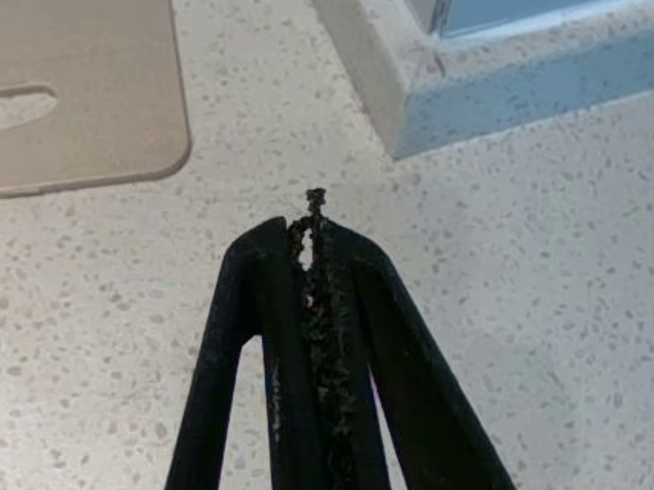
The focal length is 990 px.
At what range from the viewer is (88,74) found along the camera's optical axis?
1.189ft

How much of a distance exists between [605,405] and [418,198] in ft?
0.30

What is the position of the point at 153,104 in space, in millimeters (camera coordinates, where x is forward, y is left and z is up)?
(359, 65, 51)

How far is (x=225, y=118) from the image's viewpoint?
36.2 centimetres

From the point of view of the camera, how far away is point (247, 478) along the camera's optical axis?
11.38 inches

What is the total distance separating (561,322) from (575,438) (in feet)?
0.13

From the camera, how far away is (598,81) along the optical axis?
37.4 centimetres

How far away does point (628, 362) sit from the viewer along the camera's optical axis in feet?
1.07

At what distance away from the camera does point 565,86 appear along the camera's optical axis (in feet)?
1.21

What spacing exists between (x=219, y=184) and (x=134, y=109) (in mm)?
44

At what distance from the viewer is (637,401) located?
321mm

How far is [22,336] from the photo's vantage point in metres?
0.31

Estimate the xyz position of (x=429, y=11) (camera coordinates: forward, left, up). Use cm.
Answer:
(34.3, -3.3, 7.9)

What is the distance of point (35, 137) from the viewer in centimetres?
34.8

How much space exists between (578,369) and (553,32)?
119mm

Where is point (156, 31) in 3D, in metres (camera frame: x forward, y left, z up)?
(0.375, 0.066, 0.081)
